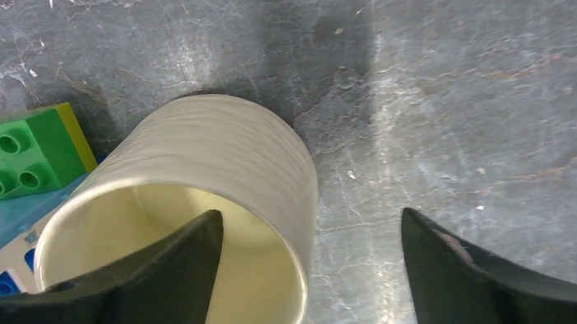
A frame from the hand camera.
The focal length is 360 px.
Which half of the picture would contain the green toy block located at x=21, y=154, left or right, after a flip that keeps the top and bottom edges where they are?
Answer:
right
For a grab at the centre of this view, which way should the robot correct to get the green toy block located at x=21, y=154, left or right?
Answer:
left
